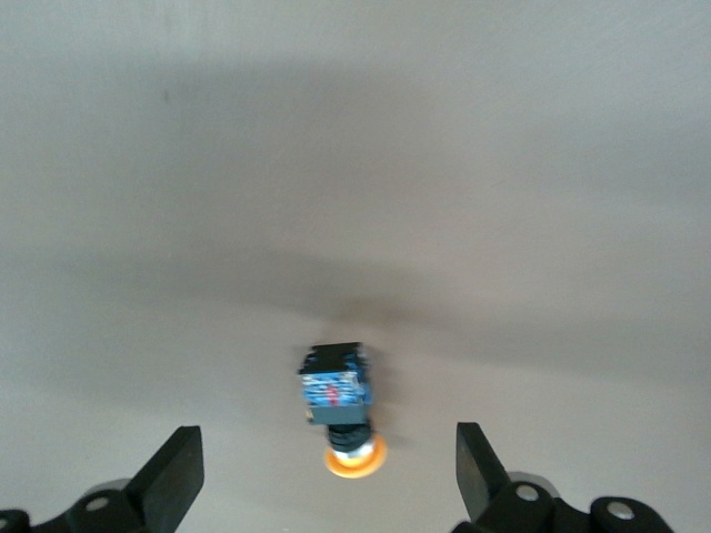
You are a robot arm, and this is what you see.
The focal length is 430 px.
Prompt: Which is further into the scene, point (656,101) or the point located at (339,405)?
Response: the point located at (339,405)

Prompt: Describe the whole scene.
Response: A small object with a black top, a blue patterned section and an orange-yellow ring at one end sits on a plain, pale grey surface. Soft shadows fall across the surface, and two black gripper fingers reach in from the bottom corners.

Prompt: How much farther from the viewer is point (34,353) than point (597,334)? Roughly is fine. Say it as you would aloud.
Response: eighty-five millimetres

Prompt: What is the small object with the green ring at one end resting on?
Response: The ring at the end of the small object is orange-yellow, not green, and the object rests on a plain pale grey surface.

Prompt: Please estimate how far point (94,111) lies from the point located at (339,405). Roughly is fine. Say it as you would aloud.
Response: two hundred eight millimetres

